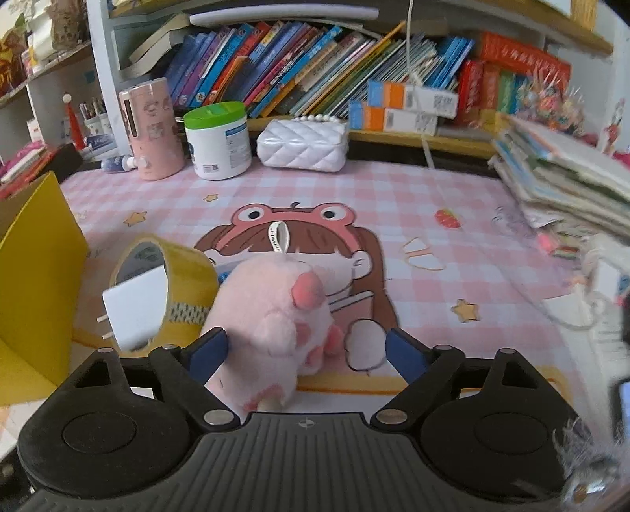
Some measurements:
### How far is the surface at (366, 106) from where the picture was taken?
around 0.407 meters

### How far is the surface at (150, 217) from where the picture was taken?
around 0.346 meters

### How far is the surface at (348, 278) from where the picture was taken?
around 0.258 meters

